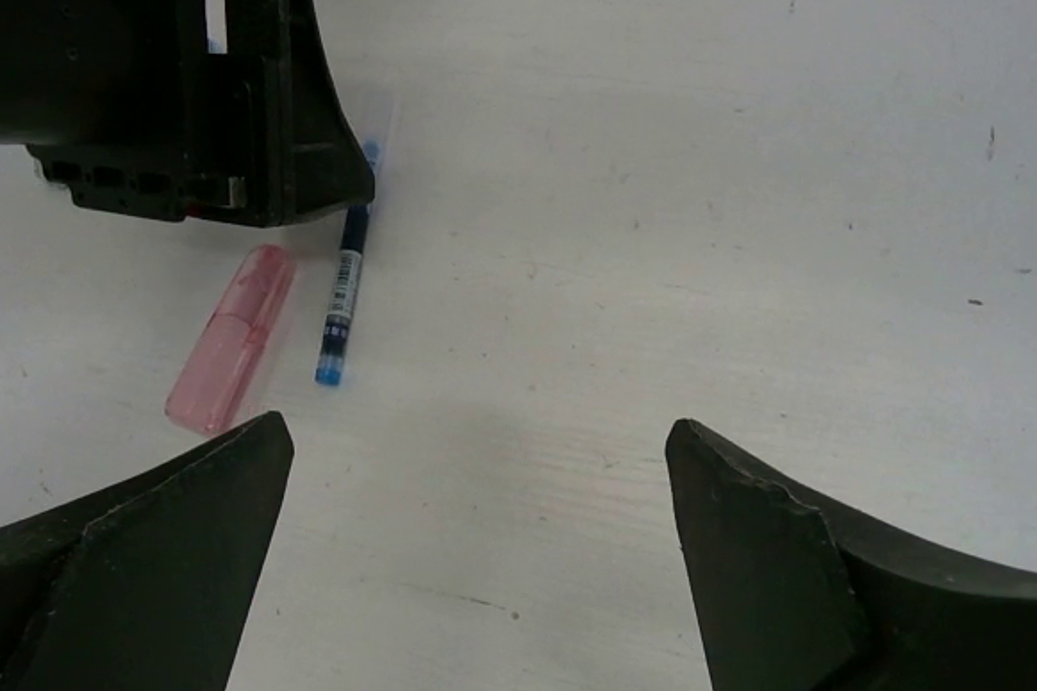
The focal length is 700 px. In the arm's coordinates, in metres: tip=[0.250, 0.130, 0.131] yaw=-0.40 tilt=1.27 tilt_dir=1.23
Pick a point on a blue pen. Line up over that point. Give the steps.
Blue pen: pixel (336, 331)
Going straight down, the gripper lands at: (549, 518)
Error right in the picture ≈ -0.085 m
Error up in the picture ≈ 0.076 m
Picture right, in the arm's axes = (cos(yaw), sin(yaw)) = (cos(-0.40), sin(-0.40)) = (0.921, -0.389)
Picture up, in the arm's axes = (-sin(yaw), cos(yaw)) = (0.389, 0.921)
Move = error right * picture right + error up * picture up = -0.085 * (0.921, -0.389) + 0.076 * (0.389, 0.921) = (-0.049, 0.103) m
Goal = tip + move = (0.250, 0.130) + (-0.049, 0.103) = (0.201, 0.233) m
Length of the move = sqrt((-0.049)^2 + 0.103^2) = 0.114 m
Lined up before moving (within 0.02 m)? 0.114 >= 0.02, so no
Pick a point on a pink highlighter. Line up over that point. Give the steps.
Pink highlighter: pixel (206, 402)
Going straight down, the gripper lands at: (549, 518)
Error right in the picture ≈ -0.137 m
Error up in the picture ≈ 0.046 m
Picture right, in the arm's axes = (cos(yaw), sin(yaw)) = (cos(-0.40), sin(-0.40)) = (0.921, -0.389)
Picture up, in the arm's axes = (-sin(yaw), cos(yaw)) = (0.389, 0.921)
Move = error right * picture right + error up * picture up = -0.137 * (0.921, -0.389) + 0.046 * (0.389, 0.921) = (-0.108, 0.096) m
Goal = tip + move = (0.250, 0.130) + (-0.108, 0.096) = (0.142, 0.226) m
Length of the move = sqrt((-0.108)^2 + 0.096^2) = 0.144 m
Lined up before moving (within 0.02 m)? 0.144 >= 0.02, so no
